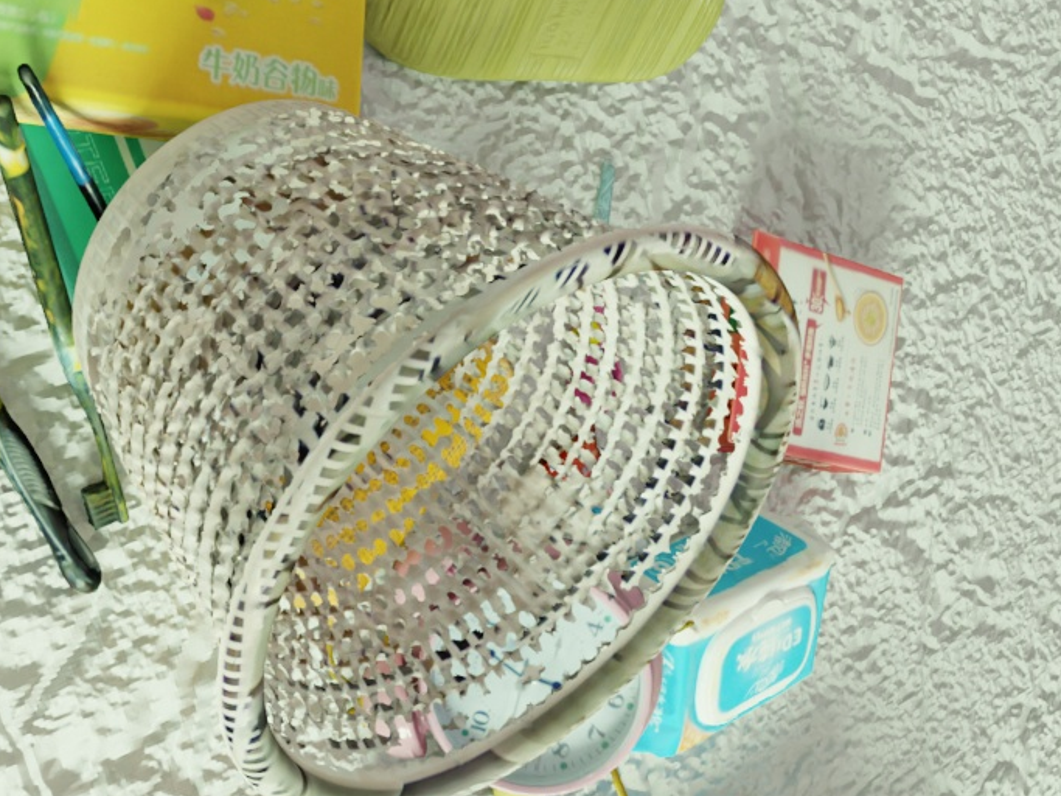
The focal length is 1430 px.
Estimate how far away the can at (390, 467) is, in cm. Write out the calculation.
Opposite edges: (504, 343), (292, 615)
Actual span ≈ 15.2 cm
Span in pixels = sqrt((504 - 292)^2 + (615 - 343)^2) = 345 px
Distance = focal length * actual span / span in pixels = 1430 * 15.2 / 345 = 63.0 cm
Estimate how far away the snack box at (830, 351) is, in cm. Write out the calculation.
Opposite edges: (827, 254), (827, 470)
Actual span ≈ 11.8 cm
Span in pixels = 470 - 254 = 216 px
Distance = focal length * actual span / span in pixels = 1430 * 11.8 / 216 = 78.1 cm
